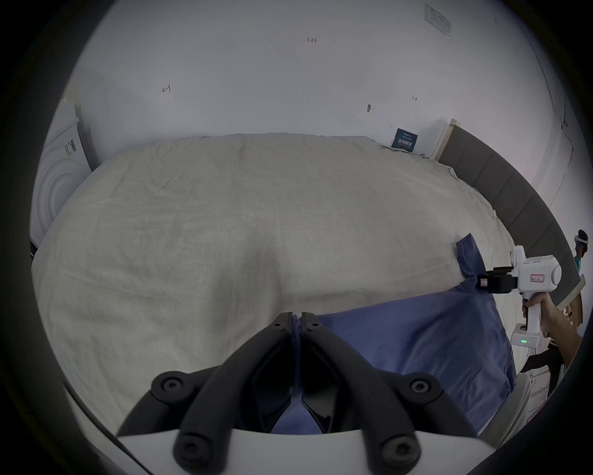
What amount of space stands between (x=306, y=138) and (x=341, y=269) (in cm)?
60.8

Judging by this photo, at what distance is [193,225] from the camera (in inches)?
11.05

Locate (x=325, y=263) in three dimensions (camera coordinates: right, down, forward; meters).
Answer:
(0.043, 0.039, 0.265)

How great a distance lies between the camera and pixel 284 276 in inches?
9.54

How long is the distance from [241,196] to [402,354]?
391 millimetres

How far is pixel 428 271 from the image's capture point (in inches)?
10.89

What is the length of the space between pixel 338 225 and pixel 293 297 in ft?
0.54

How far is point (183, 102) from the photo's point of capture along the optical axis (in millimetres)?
530

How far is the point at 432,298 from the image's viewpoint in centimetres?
20.4

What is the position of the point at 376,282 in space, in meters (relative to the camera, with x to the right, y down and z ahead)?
(0.124, 0.070, 0.252)

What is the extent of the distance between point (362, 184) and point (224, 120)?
688mm

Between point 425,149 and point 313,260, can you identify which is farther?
point 425,149

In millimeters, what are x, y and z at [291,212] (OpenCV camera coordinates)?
(-11, -49, 329)

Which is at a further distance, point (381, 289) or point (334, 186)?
point (334, 186)

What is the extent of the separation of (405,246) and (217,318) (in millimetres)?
350

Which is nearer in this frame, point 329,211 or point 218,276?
point 218,276

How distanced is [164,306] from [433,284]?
44.6cm

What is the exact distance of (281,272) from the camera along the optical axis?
24.5 centimetres

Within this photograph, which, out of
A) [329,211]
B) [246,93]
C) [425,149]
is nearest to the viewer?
[329,211]

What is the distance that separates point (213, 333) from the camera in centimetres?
17.9

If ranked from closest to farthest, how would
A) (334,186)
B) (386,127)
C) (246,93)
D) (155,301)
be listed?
1. (155,301)
2. (334,186)
3. (246,93)
4. (386,127)

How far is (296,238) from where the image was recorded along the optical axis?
0.949ft

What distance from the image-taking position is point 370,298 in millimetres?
234
